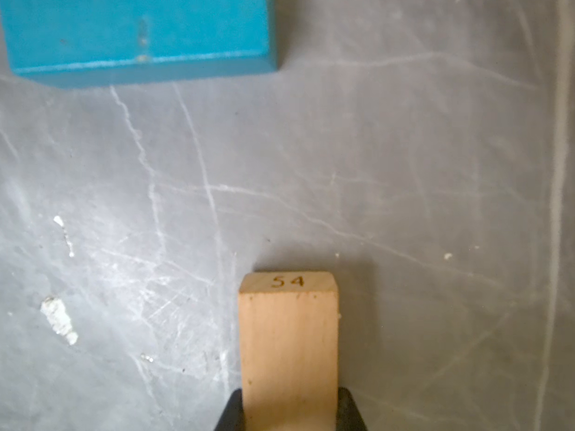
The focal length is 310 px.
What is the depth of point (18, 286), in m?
0.098
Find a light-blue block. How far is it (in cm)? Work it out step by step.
Pixel: (109, 15)
Endpoints: (1, 18), (273, 18)
Span in pixels = 273 - 1 = 272 px
Actual span ~ 6.1 cm
Distance = focal length * actual span / span in pixels = 310 * 6.1 / 272 = 7.0 cm
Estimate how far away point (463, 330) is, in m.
0.091
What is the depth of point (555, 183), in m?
0.083
